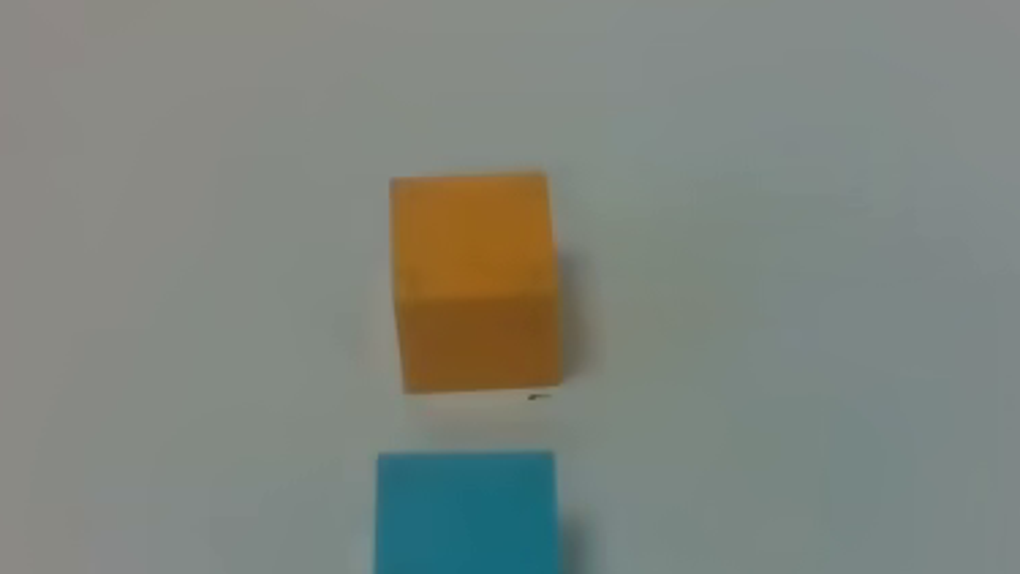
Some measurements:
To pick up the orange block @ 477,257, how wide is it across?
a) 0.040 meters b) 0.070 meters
a)
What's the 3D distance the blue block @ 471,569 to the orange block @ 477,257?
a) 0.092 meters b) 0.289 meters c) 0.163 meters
a)
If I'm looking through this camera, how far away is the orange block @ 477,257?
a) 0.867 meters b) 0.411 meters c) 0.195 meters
b)
